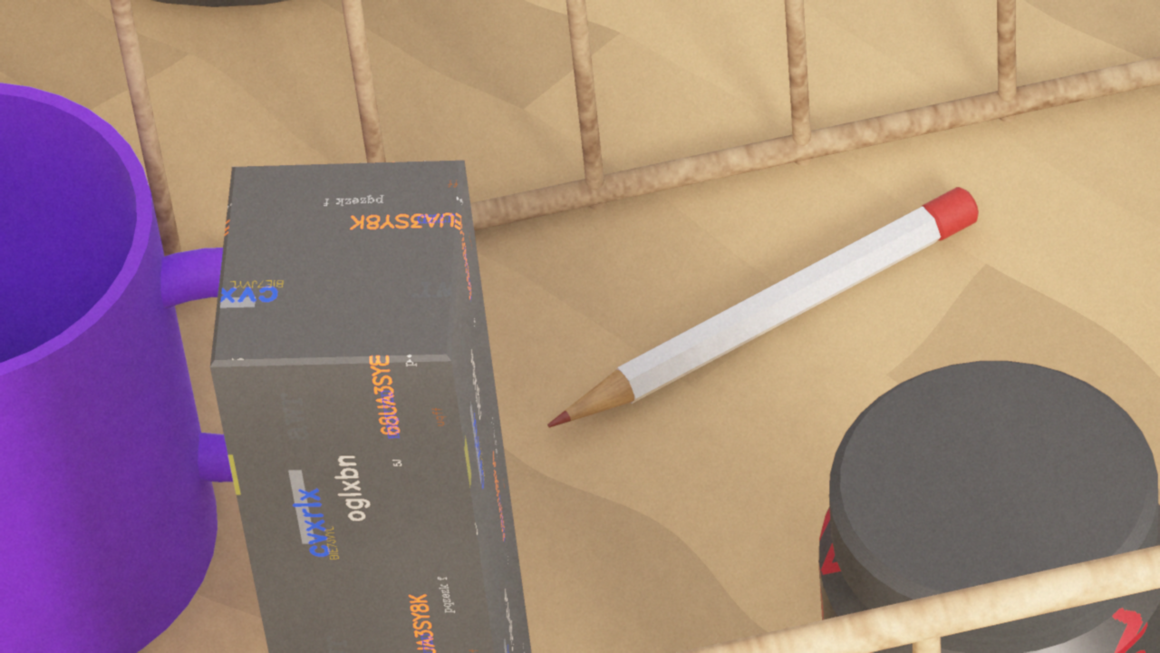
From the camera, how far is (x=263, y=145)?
3.511 feet

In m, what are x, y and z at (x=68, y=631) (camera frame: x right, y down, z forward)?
(-0.104, 0.062, 0.960)

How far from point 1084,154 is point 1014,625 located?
270mm

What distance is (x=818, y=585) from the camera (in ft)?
3.20

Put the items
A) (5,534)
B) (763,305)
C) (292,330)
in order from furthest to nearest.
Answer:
(763,305)
(5,534)
(292,330)

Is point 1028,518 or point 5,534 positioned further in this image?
point 5,534

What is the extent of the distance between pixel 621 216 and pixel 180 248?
9.8 cm

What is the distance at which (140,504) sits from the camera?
950 mm

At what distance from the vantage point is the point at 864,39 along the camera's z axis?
107.8 centimetres

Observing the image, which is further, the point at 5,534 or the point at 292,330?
the point at 5,534

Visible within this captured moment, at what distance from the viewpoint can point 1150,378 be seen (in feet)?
3.30

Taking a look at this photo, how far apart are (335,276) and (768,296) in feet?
0.82

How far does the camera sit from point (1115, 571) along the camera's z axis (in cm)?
69.2

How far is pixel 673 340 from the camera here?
3.315ft

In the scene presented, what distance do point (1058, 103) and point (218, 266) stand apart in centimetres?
22.0

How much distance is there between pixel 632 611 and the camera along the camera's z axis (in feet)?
3.20

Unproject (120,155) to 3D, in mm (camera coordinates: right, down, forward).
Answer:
(-91, -34, 936)
